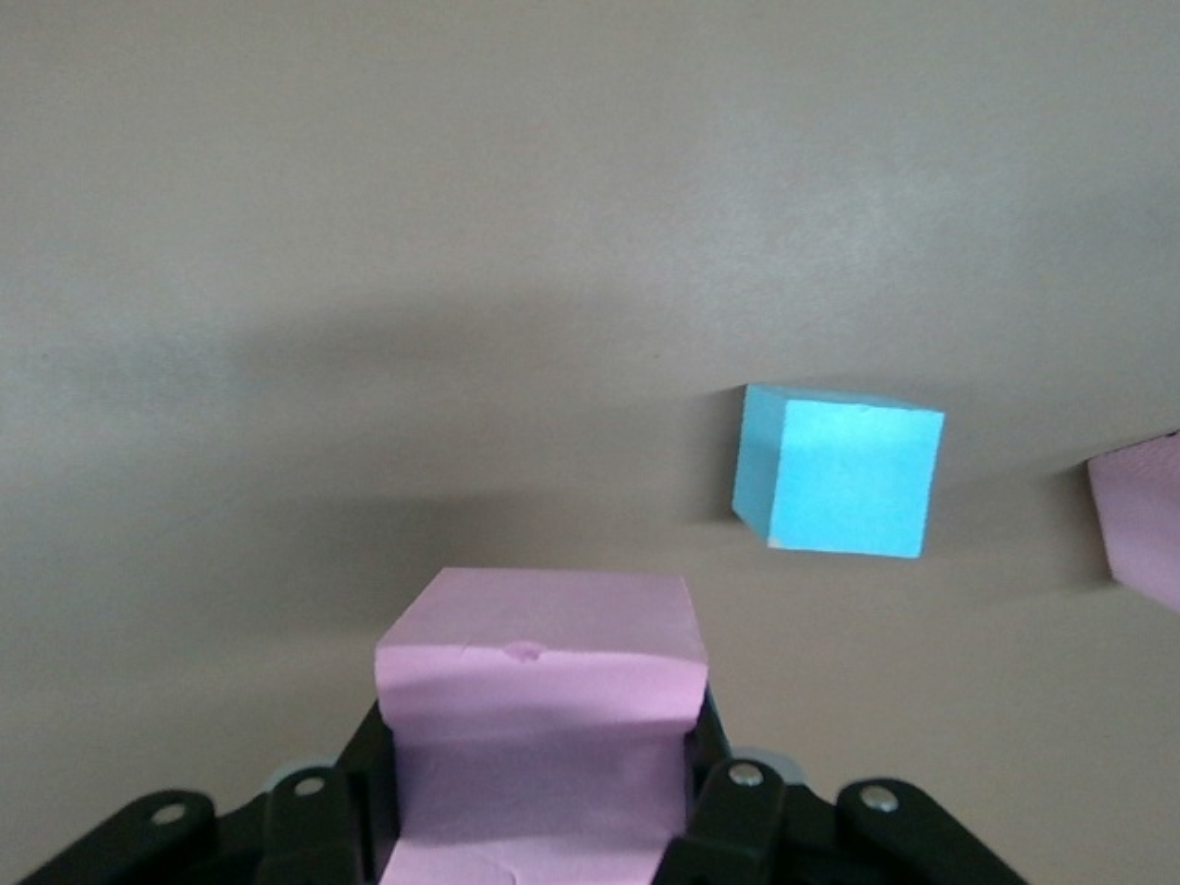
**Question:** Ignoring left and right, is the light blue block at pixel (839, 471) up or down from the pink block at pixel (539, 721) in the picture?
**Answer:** up

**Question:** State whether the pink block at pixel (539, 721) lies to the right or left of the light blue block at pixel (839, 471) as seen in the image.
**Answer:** left

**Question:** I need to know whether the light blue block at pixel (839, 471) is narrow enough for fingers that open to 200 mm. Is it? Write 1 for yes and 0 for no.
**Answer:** 1

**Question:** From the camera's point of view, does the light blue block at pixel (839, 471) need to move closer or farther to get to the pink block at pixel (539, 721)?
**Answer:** closer

